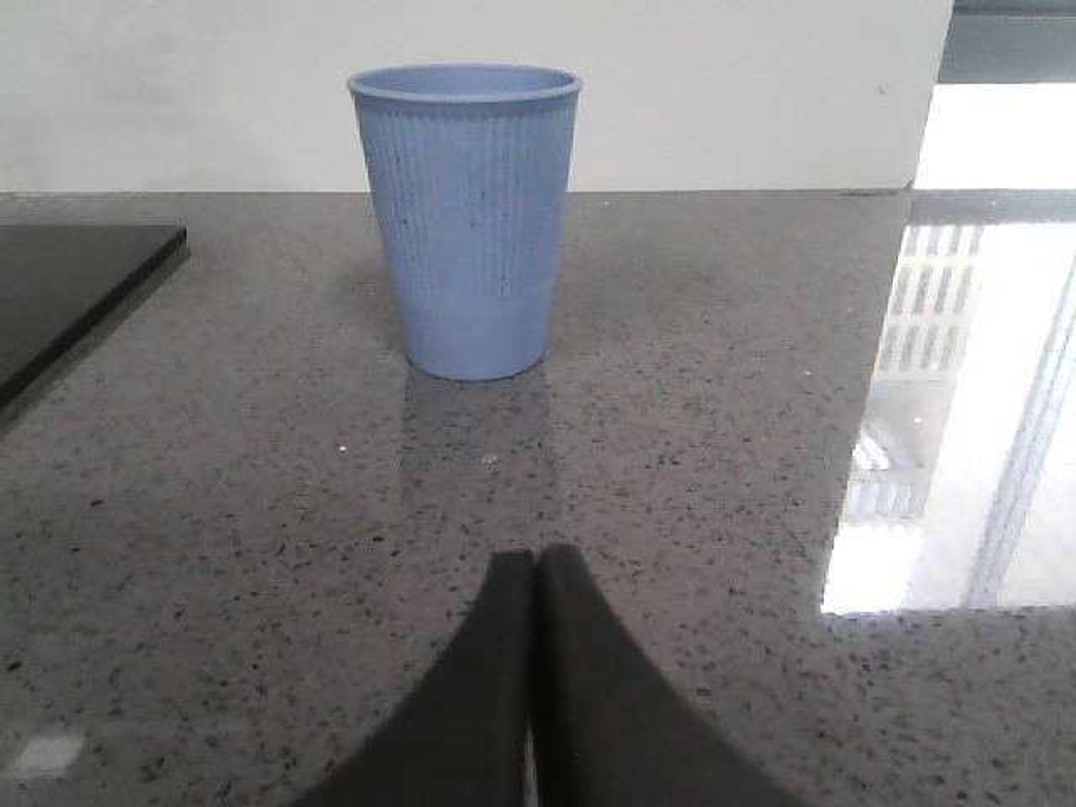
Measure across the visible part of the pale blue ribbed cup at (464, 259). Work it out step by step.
True size ≈ 12.7 cm
Edges: (464, 64), (464, 380)
Size in pixels = 380 - 64 = 316 px
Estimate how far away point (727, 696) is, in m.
0.19
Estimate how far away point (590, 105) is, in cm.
55.0
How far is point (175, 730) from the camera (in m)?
0.18
